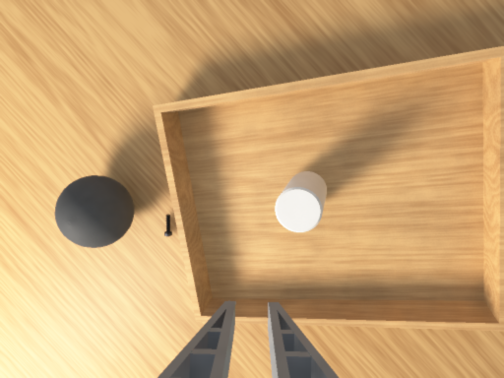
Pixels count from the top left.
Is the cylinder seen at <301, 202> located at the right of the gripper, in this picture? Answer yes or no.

yes

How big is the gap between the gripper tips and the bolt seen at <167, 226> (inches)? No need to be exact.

9

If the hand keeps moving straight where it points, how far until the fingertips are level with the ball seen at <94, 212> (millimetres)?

158

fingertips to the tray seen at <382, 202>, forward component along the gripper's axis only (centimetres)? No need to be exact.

15

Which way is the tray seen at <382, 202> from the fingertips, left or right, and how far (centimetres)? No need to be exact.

right by 10

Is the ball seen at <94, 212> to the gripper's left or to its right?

left

